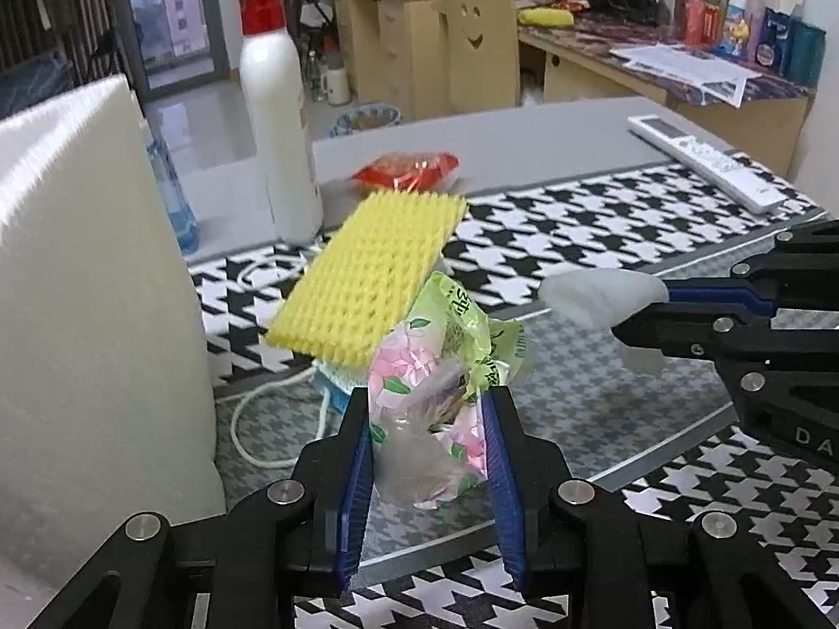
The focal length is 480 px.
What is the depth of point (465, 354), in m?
0.117
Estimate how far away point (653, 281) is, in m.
0.151
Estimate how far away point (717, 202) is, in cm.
36.3
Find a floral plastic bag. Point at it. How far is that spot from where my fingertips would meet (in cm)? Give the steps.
Where the fingertips would meet: pixel (429, 402), depth: about 13.1 cm
Floral plastic bag: pixel (431, 369), depth: about 10.8 cm
Ahead = object depth - fingertip depth = 10.8 - 13.1 = -2.3 cm
Right of the fingertips: about 0.1 cm
Down from the fingertips: about -1.4 cm
Total distance = sqrt(ahead^2 + right^2 + down^2) = sqrt((-2.3)^2 + 0.1^2 + (-1.4)^2) = 2.7 cm
